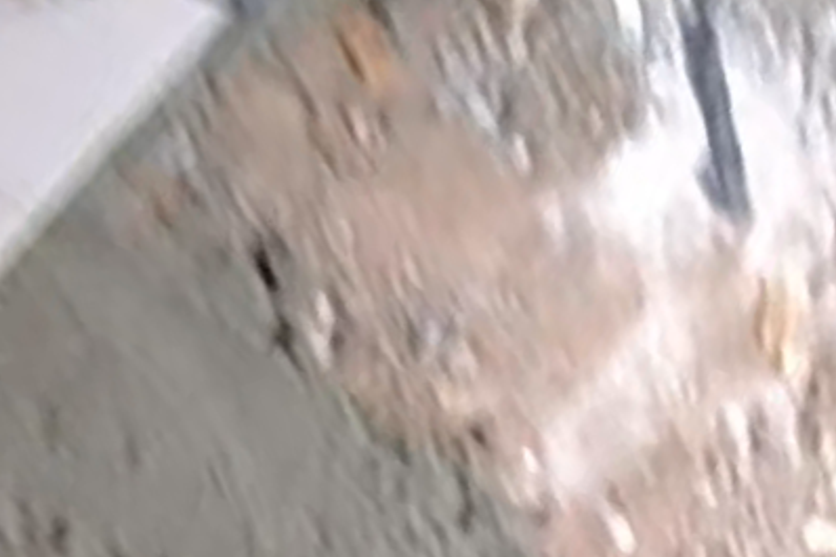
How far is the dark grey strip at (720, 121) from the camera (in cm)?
126.7
